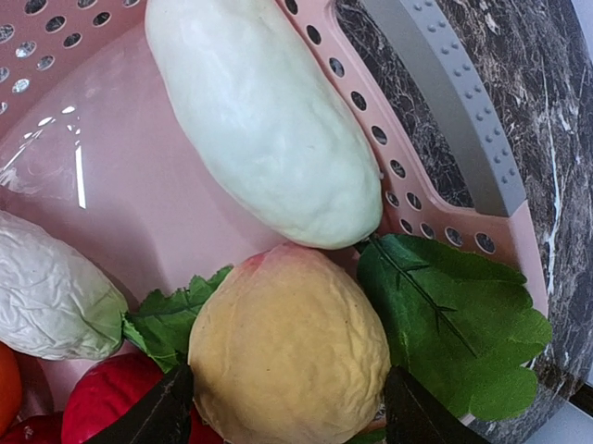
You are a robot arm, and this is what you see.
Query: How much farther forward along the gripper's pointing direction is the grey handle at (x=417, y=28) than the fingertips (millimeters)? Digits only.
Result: 15
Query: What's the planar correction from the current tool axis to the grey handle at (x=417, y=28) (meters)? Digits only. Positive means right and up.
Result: [0.031, 0.103]
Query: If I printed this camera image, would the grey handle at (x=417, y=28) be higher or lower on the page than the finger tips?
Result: higher
